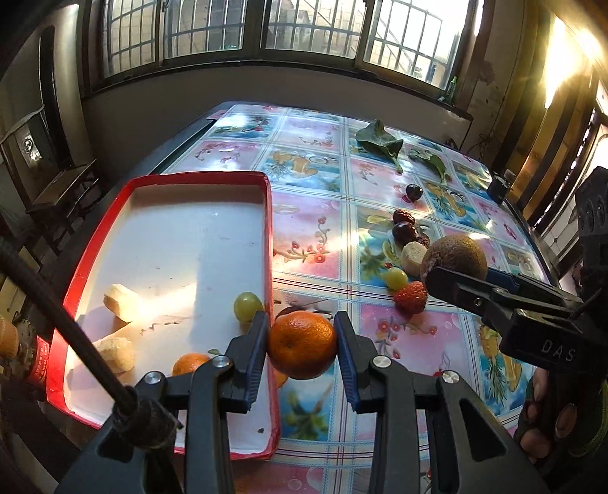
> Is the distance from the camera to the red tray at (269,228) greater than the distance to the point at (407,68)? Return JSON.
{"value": false}
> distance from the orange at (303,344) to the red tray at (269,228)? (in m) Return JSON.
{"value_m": 0.136}
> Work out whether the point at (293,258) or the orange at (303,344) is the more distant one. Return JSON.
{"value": "point at (293,258)"}
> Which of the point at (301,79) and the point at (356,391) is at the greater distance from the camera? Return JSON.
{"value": "point at (301,79)"}
